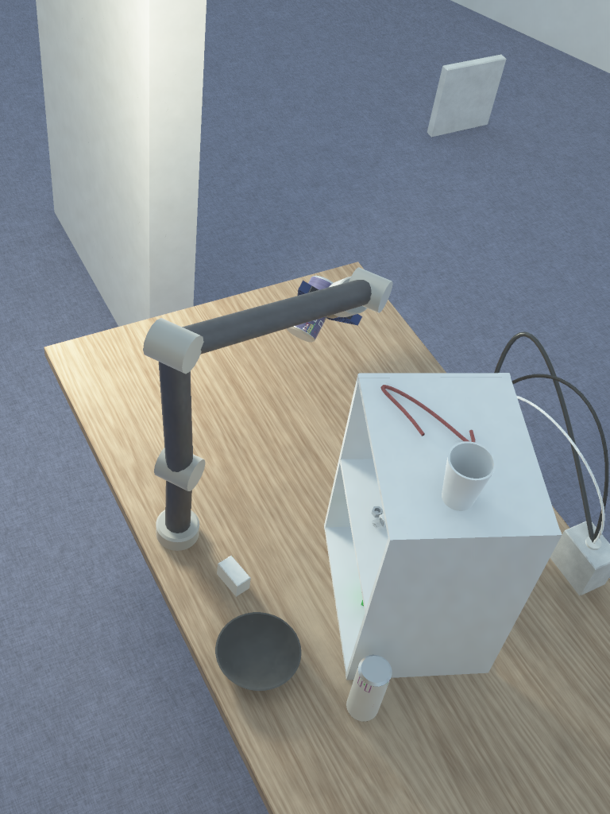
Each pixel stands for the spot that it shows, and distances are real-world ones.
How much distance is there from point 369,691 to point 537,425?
180.6 cm

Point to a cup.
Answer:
[469,466]

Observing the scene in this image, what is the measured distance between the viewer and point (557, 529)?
4.712ft

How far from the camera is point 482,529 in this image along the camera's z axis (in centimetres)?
142.1

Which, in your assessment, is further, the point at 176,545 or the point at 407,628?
the point at 176,545

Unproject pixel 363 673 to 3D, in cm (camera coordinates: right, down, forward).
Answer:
(9.0, 40.9, 156.7)

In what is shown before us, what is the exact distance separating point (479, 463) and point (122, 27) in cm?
156.3

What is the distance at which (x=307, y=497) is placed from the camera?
6.372ft

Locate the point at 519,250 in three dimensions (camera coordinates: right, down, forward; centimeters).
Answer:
(79.7, -57.9, 379.2)

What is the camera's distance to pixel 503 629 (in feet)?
5.340

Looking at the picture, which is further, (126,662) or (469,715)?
(126,662)

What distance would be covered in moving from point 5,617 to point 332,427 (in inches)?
42.58

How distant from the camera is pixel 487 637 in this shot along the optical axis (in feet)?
5.382

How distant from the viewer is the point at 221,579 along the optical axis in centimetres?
180.1

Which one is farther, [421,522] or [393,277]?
[393,277]

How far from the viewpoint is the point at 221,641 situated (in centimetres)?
168.8

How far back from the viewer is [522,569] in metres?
1.490

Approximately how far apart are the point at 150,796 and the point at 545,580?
1.076 metres
